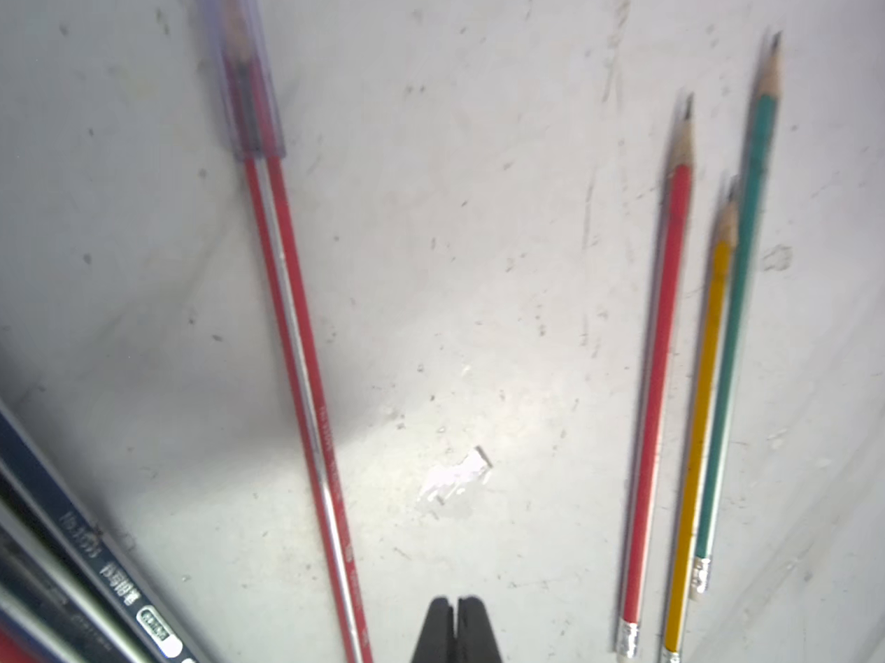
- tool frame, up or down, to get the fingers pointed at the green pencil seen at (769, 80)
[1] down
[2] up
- [2]
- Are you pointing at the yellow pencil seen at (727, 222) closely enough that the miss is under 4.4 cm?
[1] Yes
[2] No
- [2]
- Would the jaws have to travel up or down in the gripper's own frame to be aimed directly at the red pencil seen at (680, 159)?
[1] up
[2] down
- [1]
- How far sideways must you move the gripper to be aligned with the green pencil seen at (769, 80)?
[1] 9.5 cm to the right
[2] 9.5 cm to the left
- [1]
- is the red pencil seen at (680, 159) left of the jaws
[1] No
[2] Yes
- [1]
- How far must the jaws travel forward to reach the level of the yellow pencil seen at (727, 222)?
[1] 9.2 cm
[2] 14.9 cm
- [1]
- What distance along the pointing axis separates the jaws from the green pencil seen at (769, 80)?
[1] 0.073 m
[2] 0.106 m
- [2]
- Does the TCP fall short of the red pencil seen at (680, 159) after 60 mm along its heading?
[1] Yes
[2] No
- [1]
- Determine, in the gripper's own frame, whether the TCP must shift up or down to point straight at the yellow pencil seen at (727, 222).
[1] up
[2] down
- [1]
